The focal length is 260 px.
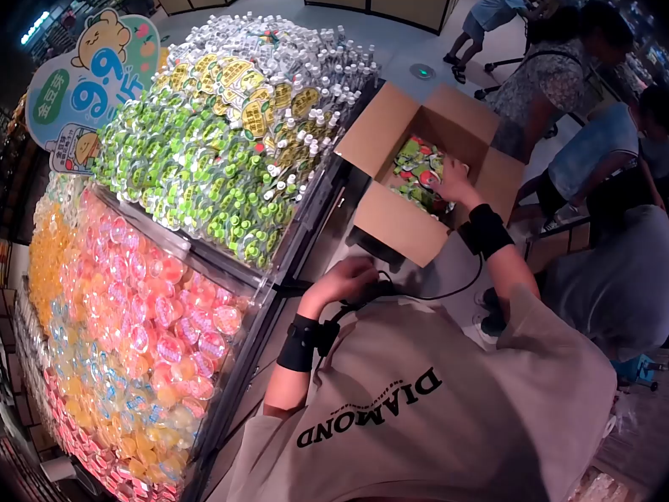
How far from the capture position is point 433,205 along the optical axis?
744mm

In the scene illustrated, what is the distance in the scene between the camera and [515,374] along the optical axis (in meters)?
0.166

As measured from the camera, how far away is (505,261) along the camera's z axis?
1.264 feet

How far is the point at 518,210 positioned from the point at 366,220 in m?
1.460

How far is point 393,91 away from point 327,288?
587 millimetres

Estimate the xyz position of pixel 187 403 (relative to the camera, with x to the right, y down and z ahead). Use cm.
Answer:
(-40.7, 41.8, 54.1)

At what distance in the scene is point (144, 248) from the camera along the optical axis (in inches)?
22.72

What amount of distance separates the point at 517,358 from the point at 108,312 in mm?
878

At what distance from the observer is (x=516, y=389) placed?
6.02 inches

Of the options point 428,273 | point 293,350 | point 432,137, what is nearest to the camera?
point 293,350

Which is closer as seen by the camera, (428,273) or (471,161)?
(471,161)

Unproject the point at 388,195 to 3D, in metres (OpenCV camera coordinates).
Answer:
(0.132, -0.137, 0.622)

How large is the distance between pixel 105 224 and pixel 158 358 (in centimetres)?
41.4

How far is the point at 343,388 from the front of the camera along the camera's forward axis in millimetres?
318

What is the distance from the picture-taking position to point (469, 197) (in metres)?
0.463

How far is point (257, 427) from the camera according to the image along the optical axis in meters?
0.329

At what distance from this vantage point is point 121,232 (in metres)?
0.529

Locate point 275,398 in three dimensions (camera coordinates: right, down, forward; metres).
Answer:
(-0.110, 0.271, 0.415)

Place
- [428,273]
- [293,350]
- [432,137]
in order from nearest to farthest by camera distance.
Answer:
[293,350]
[432,137]
[428,273]

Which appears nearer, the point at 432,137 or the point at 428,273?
the point at 432,137

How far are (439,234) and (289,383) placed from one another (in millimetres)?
478

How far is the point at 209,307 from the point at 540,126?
1.320 m
